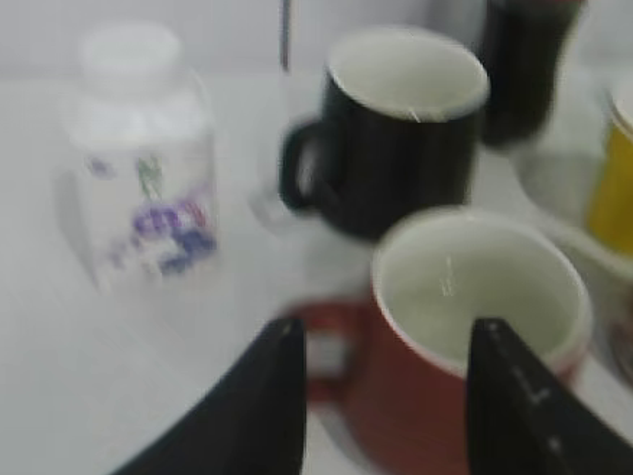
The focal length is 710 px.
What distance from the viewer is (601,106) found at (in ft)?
1.62

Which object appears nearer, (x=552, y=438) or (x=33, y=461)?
(x=552, y=438)

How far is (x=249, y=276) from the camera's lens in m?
0.36

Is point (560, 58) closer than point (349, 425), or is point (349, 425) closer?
point (349, 425)

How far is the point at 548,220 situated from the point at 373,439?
19.6 centimetres

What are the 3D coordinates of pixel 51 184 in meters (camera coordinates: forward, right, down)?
(0.399, -0.143, -0.030)

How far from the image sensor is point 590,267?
0.38 m

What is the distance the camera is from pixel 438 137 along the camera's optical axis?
1.078 feet

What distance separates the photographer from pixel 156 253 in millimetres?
326

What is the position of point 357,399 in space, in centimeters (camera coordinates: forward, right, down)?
(26.3, 1.5, 5.8)

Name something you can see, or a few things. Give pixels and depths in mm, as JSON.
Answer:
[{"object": "red cup", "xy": [414, 413], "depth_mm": 244}]

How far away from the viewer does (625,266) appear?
0.38 metres

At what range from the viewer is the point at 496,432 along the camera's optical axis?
0.10m

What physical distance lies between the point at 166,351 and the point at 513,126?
0.24 m

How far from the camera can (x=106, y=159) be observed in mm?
285

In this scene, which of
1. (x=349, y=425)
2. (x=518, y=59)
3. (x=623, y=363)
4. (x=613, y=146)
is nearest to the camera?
(x=349, y=425)

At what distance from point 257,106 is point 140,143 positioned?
192 millimetres

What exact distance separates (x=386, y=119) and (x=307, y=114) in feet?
0.49
